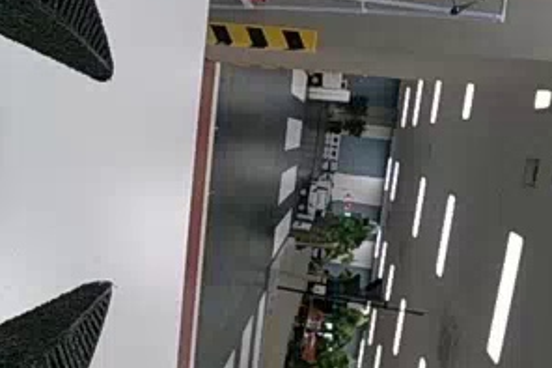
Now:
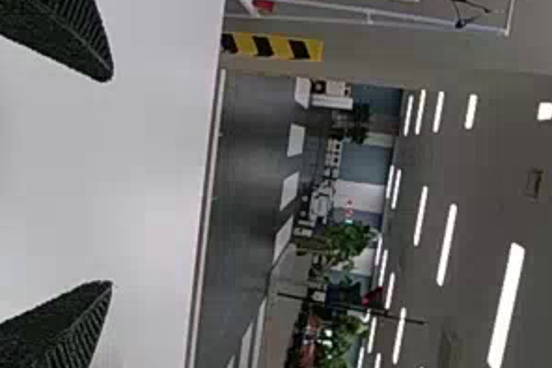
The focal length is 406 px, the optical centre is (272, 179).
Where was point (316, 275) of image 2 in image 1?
[315, 268]
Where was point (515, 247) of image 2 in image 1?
[514, 237]
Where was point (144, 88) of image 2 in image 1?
[125, 68]
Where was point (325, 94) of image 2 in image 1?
[322, 87]
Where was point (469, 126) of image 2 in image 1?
[466, 116]
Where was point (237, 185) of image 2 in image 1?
[235, 178]
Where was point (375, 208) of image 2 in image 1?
[374, 200]
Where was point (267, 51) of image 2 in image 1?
[261, 42]
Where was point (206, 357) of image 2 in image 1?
[206, 351]
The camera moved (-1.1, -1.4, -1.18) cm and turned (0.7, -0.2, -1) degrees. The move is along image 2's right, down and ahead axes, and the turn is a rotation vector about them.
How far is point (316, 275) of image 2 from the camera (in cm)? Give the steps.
Match in image 1: (315, 268)
Lens distortion: small
With the camera's turn undone = (315, 268) rotated by (-0.7, 0.2, 1) degrees = (315, 274)
Parallax in x = 315 - 316 = -1 px, too small to triangulate
Depth by eye ≈ 985.2 cm
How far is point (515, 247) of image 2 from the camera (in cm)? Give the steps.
Match in image 1: (514, 237)
Lens distortion: small
With the camera's turn undone = (514, 237) rotated by (-0.7, 0.2, 1) degrees = (515, 246)
Parallax in y = 246 - 247 = -1 px, too small to triangulate
Depth by eye ≈ 375.0 cm
